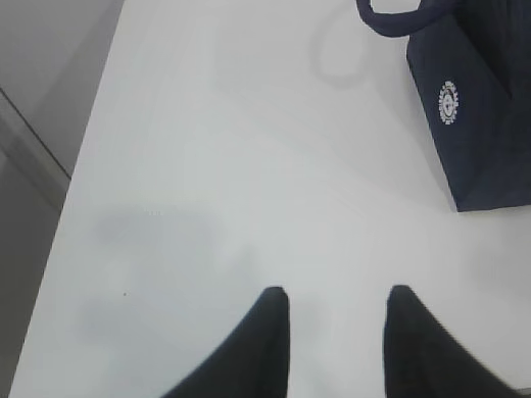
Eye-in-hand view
Prompt: Should the arm shift up or down, in the image from its camera, to be aimed at the lunch bag @ (529, 53)? Answer in JSON.
Response: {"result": "up"}

